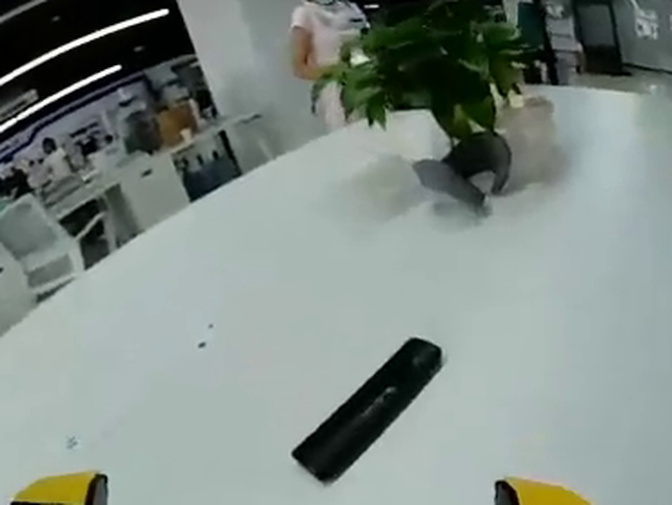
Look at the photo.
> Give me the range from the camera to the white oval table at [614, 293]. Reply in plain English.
Judging by eye, the white oval table at [614, 293] is 32.1 cm from the camera.
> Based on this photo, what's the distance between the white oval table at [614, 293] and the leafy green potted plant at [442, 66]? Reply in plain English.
Straight-line distance, the white oval table at [614, 293] to the leafy green potted plant at [442, 66]: 39.4 cm.
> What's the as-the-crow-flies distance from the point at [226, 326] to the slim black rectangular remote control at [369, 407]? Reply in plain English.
A string stretched from the point at [226, 326] to the slim black rectangular remote control at [369, 407] would measure 23.4 cm.
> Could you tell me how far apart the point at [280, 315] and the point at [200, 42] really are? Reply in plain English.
The 3D distance between the point at [280, 315] and the point at [200, 42] comes to 329.9 cm.
